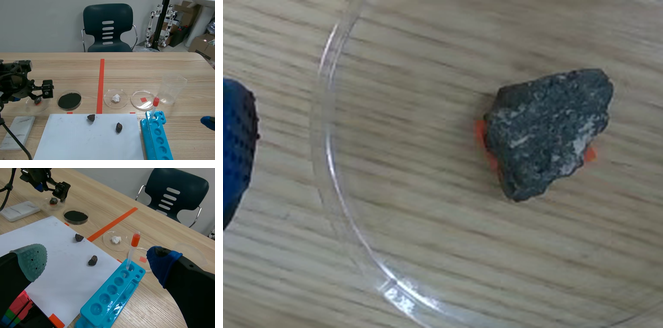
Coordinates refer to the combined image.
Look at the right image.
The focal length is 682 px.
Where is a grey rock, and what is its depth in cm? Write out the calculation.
Pixel: (549, 133)
Edges: (487, 157), (612, 95)
Apparent size = √((612 − 487)² + (157 − 95)²) = 140 px
Actual size ≈ 2.8 cm
Distance = focal length × actual size / apparent size = 682 × 2.8 / 140 = 13.6 cm
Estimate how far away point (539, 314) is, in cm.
15.1
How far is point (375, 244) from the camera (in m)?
0.154
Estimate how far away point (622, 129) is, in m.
0.143
